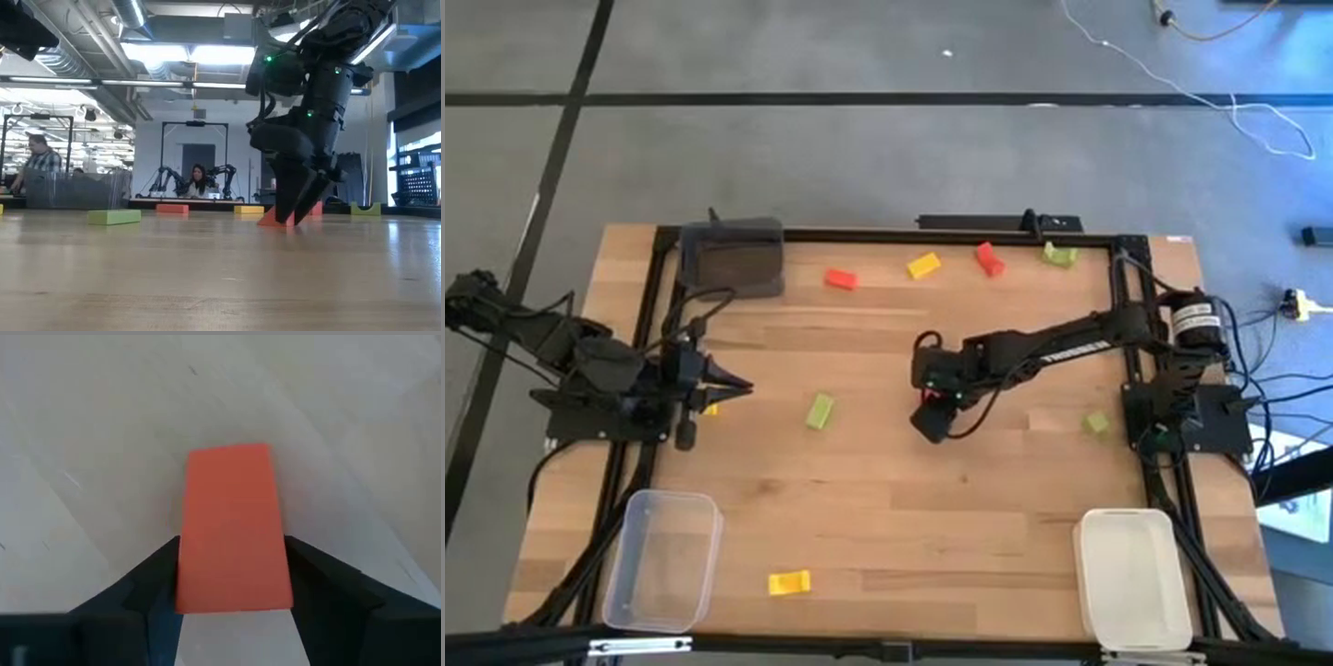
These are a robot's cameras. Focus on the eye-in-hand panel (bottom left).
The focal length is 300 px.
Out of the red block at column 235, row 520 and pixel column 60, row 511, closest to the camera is the red block at column 235, row 520.
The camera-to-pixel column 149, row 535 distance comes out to 110 mm.
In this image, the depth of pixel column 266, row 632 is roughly 108 mm.
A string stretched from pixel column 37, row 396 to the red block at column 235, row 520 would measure 90 mm.
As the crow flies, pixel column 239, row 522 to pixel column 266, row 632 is 46 mm.
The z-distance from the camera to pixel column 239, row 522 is 90 mm.
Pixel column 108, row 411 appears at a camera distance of 107 mm.
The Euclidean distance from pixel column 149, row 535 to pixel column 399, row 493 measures 87 mm.
